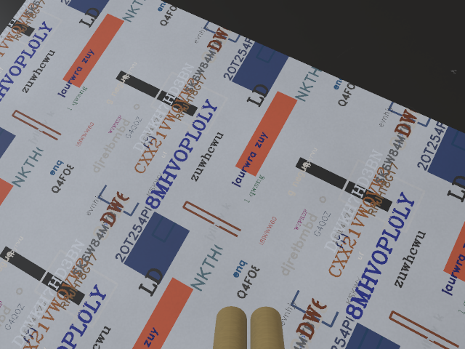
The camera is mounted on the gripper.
Q: What move in the gripper's own frame would carry the fingertips to the sheet of paper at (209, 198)?
A: 1.5 cm to the left; 2.3 cm up; 5.2 cm forward.
Q: Before grasping the point at (453, 62), what lateral and vertical alignment move is needed?
A: 8.1 cm to the right; 7.3 cm up.
Q: What's the left-right separation from the fingertips to the point at (81, 315)?
A: 6.0 cm to the left.
